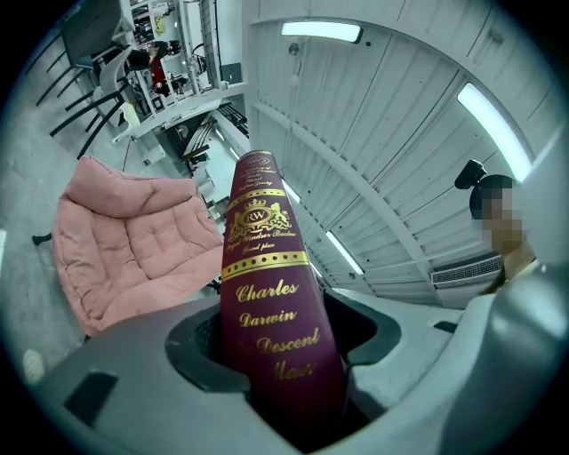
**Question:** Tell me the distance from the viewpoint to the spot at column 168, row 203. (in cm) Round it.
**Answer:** about 62 cm

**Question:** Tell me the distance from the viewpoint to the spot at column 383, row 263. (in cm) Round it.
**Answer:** about 235 cm

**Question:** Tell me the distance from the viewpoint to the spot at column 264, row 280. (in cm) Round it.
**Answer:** about 8 cm

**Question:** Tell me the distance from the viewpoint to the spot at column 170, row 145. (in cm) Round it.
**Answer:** about 316 cm

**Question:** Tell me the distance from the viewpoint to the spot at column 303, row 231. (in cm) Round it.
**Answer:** about 481 cm

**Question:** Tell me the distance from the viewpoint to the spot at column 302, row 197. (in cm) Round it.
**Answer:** about 371 cm

